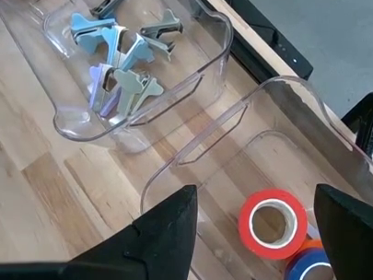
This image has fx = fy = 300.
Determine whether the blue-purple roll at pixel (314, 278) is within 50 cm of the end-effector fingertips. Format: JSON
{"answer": true}
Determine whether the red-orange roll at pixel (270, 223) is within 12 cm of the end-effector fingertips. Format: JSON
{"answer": false}
